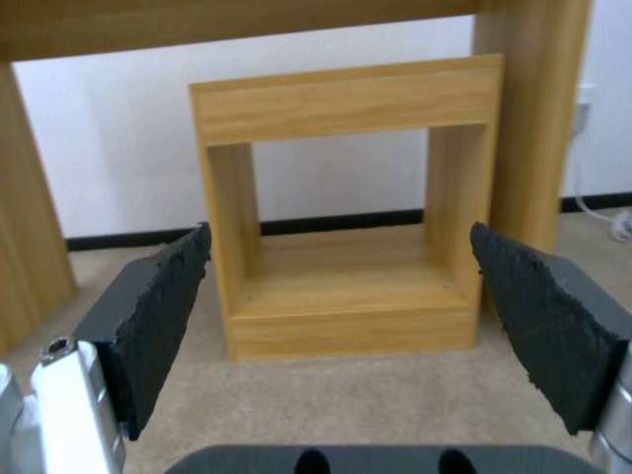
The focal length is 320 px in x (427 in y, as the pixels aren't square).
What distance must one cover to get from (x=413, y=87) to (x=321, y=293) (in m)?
0.417

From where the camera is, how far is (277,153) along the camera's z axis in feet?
4.192

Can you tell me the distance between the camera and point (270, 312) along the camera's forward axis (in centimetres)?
76.6

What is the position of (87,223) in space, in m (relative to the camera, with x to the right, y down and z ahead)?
(-0.981, -0.042, 1.362)

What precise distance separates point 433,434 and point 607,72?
127.1 cm

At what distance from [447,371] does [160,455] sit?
0.612 meters

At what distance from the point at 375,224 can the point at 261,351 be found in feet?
2.353

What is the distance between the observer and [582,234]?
1.173 metres

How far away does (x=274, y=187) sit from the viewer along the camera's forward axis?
1315 mm

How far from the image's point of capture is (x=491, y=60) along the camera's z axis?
1.920 feet

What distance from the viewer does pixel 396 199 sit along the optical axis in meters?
1.320

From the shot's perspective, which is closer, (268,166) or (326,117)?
(326,117)

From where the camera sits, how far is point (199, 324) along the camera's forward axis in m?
0.910

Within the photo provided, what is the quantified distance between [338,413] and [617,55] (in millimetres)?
1396

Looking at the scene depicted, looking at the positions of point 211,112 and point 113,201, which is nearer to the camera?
point 211,112

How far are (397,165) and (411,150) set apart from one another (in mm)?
66

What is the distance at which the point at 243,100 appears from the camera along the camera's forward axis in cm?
61.5

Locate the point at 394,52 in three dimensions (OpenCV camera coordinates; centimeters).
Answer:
(28.2, -50.4, 116.9)

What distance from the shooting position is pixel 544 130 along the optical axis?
600 millimetres

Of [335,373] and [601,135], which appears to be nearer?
[335,373]

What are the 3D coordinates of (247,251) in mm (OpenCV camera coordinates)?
(-202, 33, 928)
